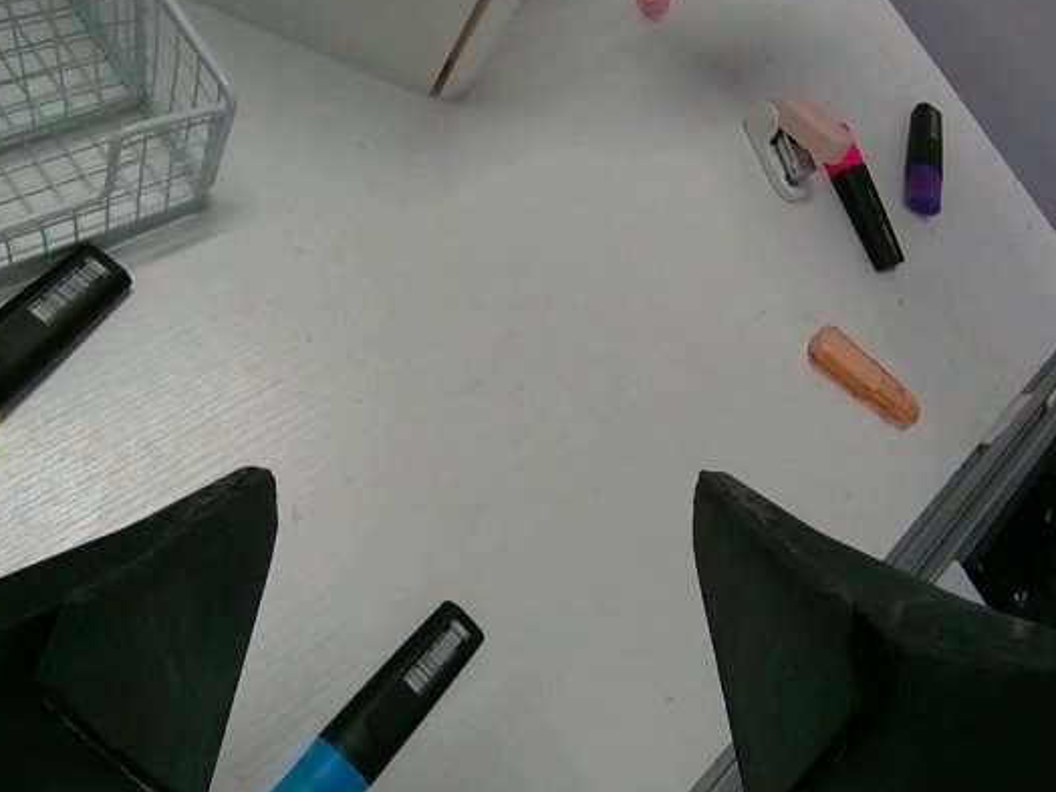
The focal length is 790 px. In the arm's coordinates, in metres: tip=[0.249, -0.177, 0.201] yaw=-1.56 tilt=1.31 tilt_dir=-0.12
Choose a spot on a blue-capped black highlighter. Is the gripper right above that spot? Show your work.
Blue-capped black highlighter: at (373, 730)
Going straight down, the gripper lands at: (285, 610)
Offset right in the picture ~ 0.036 m
Offset up in the picture ~ -0.044 m
Picture right, in the arm's axes = (cos(yaw), sin(yaw)) = (cos(-1.56), sin(-1.56)) = (0.011, -1.000)
Picture up, in the arm's axes = (-sin(yaw), cos(yaw)) = (1.000, 0.011)
Move = offset right * picture right + offset up * picture up = 0.036 * (0.011, -1.000) + (-0.044) * (1.000, 0.011) = (-0.044, -0.036) m
Target = tip + move = (0.249, -0.177) + (-0.044, -0.036) = (0.205, -0.213) m
Distance to move = sqrt((-0.044)**2 + (-0.036)**2) = 0.057 m
Lined up (within 0.02 m)? 0.057 >= 0.02, so no
